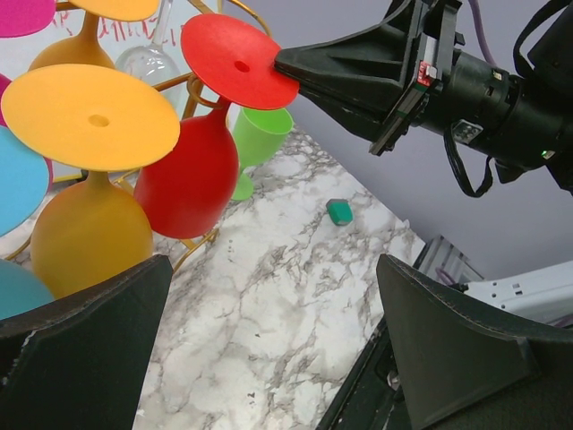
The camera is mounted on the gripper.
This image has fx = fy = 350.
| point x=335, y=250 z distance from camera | 661 millimeters |
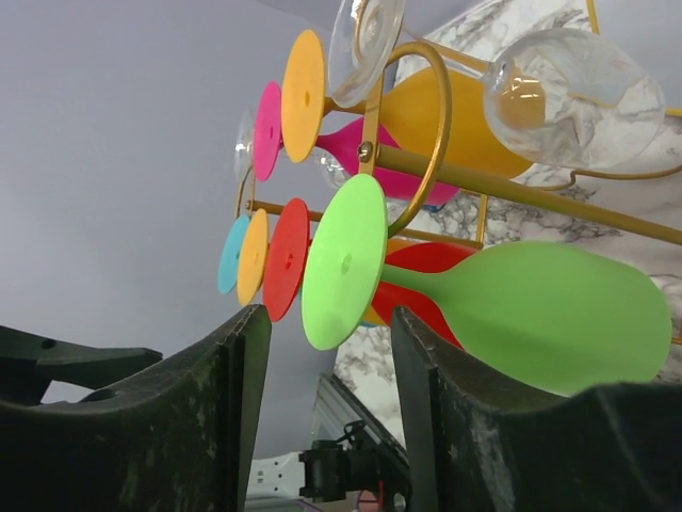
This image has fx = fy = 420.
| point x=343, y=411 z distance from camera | 858 millimeters |
